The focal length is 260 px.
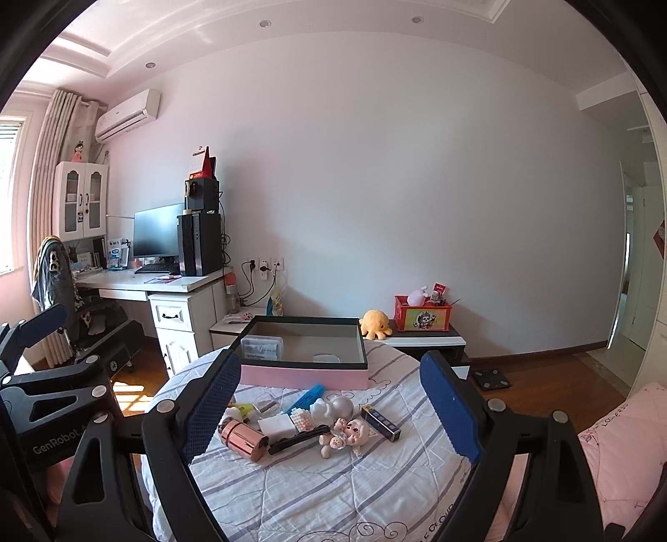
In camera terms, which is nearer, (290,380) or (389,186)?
(290,380)

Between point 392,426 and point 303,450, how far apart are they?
134 mm

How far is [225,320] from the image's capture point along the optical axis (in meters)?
1.469

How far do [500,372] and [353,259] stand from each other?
1.408 metres

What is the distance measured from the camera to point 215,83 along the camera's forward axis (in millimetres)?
1398

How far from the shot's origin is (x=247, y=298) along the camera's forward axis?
169.8 cm

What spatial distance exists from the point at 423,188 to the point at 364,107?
678mm

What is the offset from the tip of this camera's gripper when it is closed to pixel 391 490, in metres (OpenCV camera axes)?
(0.075, 0.211, 0.102)

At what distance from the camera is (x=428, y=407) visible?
0.385 m

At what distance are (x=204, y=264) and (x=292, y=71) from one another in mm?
1495

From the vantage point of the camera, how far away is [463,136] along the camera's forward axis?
1.376 meters

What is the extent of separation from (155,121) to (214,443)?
7.946 feet

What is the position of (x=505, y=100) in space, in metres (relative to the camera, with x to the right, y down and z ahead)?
(1.389, -1.450, 1.243)

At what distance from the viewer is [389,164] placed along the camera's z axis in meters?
1.474

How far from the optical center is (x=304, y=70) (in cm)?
135.2

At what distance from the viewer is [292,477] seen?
25.5cm

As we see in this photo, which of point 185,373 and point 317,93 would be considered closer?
point 185,373

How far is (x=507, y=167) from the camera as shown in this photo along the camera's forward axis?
1.384 m

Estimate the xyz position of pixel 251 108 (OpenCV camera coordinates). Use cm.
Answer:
(-54.8, -125.7, 144.4)

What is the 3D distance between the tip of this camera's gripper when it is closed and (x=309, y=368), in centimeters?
34.1

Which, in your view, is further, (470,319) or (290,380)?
(470,319)

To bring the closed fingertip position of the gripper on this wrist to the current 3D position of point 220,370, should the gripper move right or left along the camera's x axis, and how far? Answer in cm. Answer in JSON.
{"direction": "left", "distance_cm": 4.3}

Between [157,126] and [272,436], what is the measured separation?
2.391m

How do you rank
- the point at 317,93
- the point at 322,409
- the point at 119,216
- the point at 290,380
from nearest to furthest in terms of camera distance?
the point at 322,409 < the point at 290,380 < the point at 317,93 < the point at 119,216

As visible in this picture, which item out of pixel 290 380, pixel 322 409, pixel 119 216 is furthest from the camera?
pixel 119 216

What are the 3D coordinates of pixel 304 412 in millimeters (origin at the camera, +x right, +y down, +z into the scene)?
(-34, 181, 335)

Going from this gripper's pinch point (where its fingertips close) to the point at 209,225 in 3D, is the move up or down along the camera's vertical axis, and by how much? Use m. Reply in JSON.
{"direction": "up", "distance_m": 0.400}
